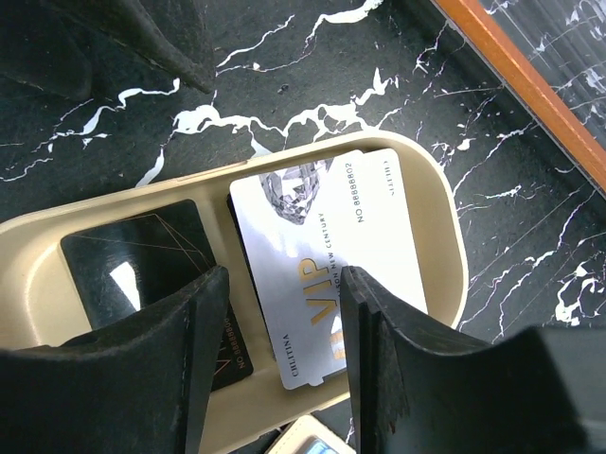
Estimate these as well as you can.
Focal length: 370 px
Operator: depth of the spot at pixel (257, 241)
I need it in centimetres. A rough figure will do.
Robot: 14 cm.
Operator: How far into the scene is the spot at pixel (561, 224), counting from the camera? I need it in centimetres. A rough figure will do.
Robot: 24 cm.
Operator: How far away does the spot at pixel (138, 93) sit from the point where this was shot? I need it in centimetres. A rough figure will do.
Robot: 16 cm.
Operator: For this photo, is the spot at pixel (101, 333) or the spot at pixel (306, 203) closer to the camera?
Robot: The spot at pixel (101, 333).
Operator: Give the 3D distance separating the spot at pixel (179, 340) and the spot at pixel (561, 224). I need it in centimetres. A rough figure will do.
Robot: 25 cm.
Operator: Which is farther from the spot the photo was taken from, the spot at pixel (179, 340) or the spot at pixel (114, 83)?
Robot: The spot at pixel (114, 83).
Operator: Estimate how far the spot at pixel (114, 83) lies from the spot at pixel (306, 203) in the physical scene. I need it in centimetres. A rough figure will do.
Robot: 10 cm.
